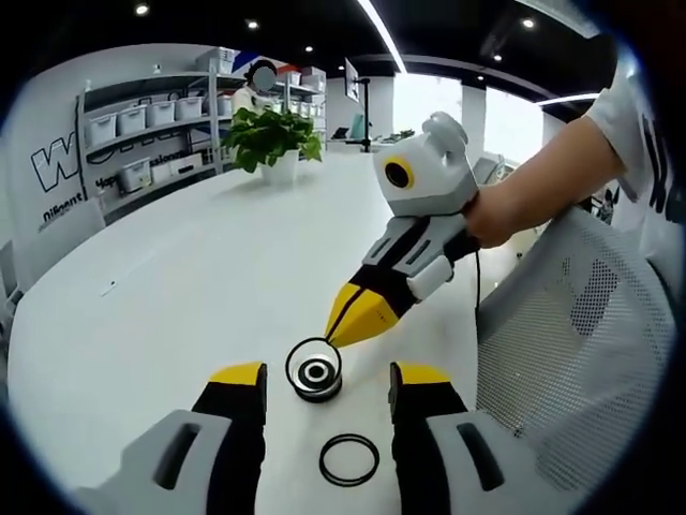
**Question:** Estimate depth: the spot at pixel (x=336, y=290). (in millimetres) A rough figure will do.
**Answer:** 294 millimeters

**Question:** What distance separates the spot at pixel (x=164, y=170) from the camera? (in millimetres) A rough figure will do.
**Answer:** 1684 millimeters

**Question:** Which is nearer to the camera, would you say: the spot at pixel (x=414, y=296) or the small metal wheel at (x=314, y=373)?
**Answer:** the spot at pixel (x=414, y=296)

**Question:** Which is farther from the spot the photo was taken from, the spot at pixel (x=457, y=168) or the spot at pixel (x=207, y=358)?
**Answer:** the spot at pixel (x=207, y=358)

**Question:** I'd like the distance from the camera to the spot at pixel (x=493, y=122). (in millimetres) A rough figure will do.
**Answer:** 3536 millimeters

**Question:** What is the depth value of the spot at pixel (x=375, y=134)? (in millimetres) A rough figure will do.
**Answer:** 4771 millimeters

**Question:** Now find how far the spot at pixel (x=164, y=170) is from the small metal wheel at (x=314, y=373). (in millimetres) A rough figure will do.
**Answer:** 2535 millimeters

